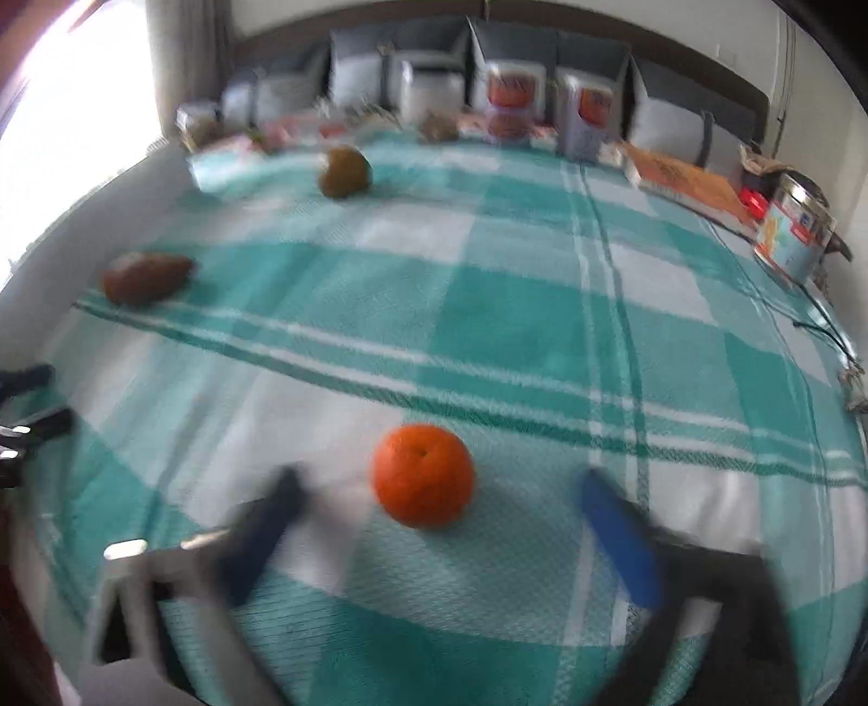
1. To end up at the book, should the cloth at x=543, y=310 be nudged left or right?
right
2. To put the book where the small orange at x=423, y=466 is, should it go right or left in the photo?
left
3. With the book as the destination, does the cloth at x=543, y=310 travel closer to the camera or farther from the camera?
farther
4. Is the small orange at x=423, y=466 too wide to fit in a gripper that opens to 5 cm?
no
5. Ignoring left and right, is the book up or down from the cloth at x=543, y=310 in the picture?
up
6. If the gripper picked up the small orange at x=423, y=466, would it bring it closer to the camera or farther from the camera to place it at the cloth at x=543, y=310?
farther
